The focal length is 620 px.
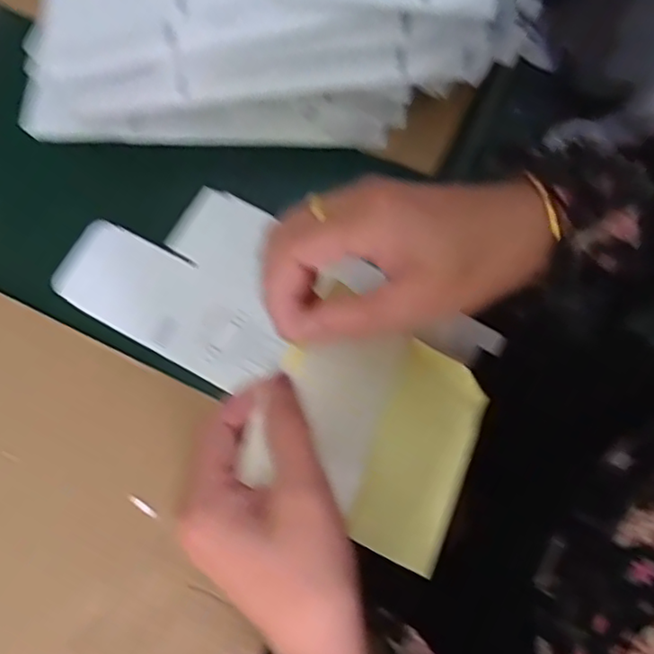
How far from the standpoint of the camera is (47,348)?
1.355 ft

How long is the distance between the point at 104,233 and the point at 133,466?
164mm

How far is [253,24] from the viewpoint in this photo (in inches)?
14.74

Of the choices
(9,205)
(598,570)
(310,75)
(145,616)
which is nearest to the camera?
(598,570)

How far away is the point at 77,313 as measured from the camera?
0.419 m

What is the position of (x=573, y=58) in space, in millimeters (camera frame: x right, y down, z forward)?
(484, -526, 1219)

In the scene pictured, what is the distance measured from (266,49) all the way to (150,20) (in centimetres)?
7.2

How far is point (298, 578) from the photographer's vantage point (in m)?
0.267

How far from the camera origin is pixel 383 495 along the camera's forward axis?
329 millimetres

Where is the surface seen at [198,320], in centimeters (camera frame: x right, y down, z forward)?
(-8.5, -0.4, 41.3)

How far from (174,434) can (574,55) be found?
116.8cm

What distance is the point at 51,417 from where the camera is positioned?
1.315ft

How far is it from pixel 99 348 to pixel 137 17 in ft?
0.687

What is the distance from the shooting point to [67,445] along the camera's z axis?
39.4cm

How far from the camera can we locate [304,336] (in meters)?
0.306

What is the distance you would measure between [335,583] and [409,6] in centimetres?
30.3

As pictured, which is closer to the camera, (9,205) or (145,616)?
(145,616)

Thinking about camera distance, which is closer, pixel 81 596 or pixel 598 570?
pixel 598 570

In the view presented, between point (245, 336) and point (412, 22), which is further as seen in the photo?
point (245, 336)

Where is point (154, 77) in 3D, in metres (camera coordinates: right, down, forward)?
(-0.113, -0.162, 0.405)

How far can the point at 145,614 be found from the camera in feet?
1.177

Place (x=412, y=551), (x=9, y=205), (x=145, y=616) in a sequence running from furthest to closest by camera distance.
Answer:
(x=9, y=205), (x=145, y=616), (x=412, y=551)
